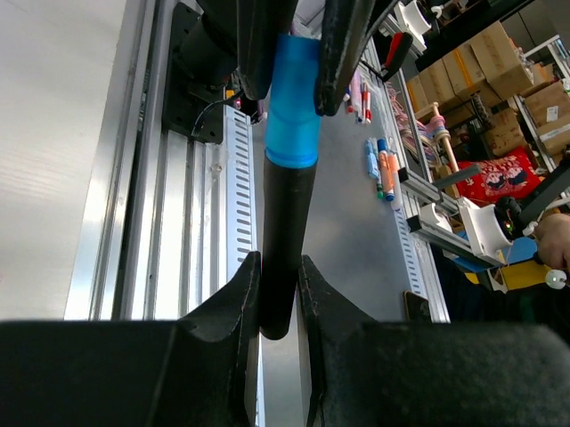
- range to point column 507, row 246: 32.6in.
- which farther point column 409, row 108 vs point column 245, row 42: Point column 409, row 108.
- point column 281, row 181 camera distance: 4.1in.
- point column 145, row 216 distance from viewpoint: 12.2in.
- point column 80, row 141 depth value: 11.5in.
